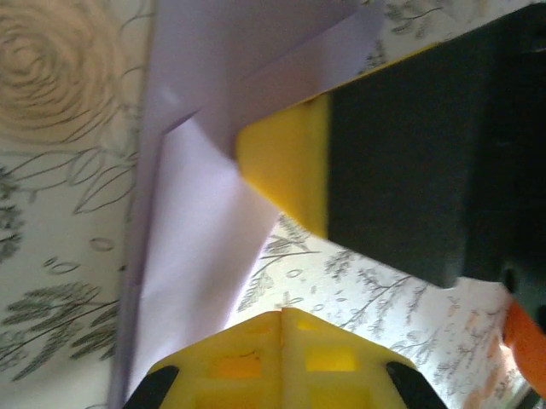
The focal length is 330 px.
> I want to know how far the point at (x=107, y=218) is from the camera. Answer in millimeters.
The camera is 88 millimeters from the point at (x=107, y=218).
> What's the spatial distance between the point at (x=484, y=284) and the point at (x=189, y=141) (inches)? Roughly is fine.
Estimated: 10 inches.
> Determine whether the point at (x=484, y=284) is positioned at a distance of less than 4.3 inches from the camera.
no
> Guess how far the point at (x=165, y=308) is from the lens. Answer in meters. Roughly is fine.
0.10 meters, roughly.
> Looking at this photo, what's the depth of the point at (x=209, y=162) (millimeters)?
103 millimeters, roughly.
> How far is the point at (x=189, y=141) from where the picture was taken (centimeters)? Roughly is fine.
10 centimeters from the camera.
